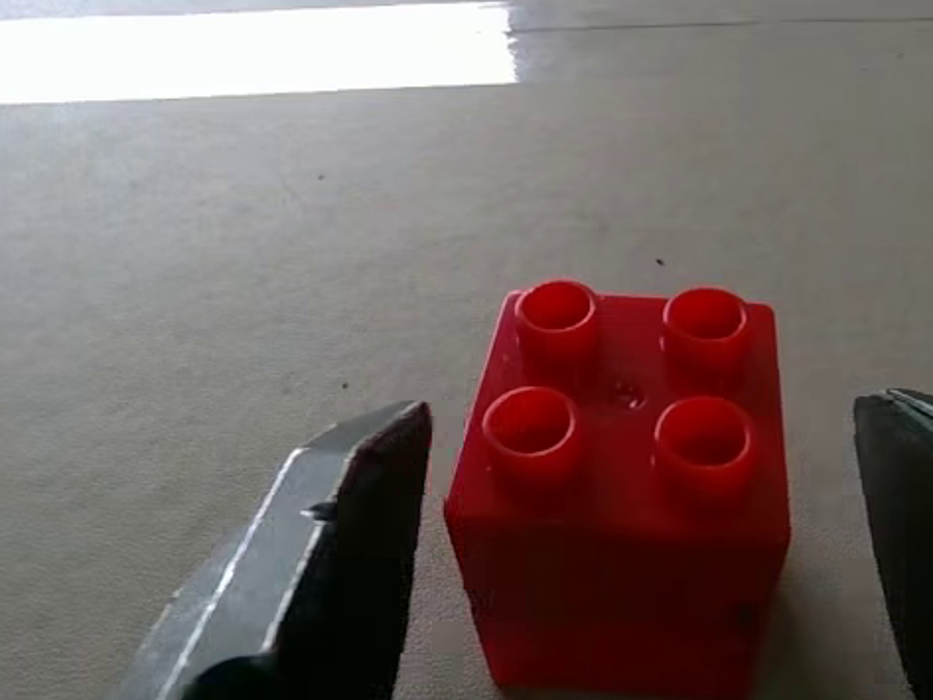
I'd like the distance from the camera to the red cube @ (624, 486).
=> ~7.9 cm
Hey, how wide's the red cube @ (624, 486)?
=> ~3.4 cm
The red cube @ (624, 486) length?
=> ~4.9 cm
